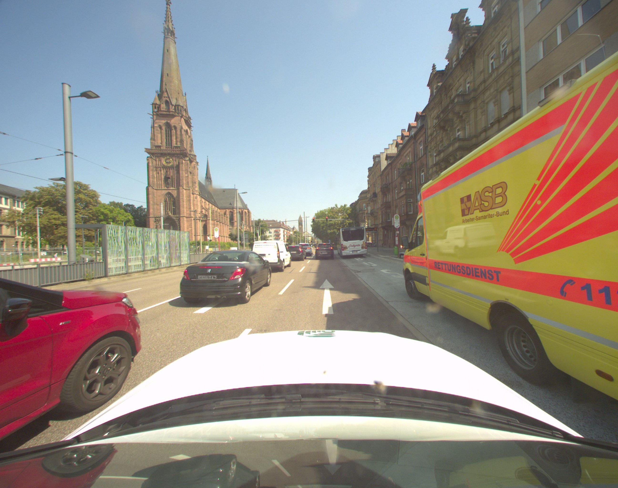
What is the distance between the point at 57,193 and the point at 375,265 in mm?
74428

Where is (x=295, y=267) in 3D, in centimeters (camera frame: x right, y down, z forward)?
(-123, 165, 1551)

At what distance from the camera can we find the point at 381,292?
23.1 feet

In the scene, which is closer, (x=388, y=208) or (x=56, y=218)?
(x=388, y=208)

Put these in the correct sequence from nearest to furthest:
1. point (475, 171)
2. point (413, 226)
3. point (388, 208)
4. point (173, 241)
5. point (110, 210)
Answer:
point (475, 171) → point (413, 226) → point (173, 241) → point (388, 208) → point (110, 210)

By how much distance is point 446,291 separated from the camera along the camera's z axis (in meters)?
3.93

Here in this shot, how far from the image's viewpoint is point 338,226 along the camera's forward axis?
257ft

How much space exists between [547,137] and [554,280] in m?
1.21

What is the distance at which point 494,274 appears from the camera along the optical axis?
2703 mm

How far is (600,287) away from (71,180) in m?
15.8

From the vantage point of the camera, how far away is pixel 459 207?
3434mm

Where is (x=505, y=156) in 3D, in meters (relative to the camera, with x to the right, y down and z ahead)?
(2.01, -0.89, 2.42)

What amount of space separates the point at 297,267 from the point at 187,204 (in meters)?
73.0

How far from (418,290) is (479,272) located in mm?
2819

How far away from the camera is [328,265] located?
1634cm

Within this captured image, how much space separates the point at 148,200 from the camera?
71850mm

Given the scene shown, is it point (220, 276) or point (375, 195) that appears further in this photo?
point (375, 195)

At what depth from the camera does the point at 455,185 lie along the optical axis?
3.51m

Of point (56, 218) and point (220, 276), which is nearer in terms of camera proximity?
point (220, 276)

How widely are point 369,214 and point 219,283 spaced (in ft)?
200

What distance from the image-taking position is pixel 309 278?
10.4 m

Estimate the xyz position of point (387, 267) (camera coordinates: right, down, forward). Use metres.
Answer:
(4.15, 1.41, 13.03)

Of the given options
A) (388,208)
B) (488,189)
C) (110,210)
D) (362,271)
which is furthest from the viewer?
(110,210)
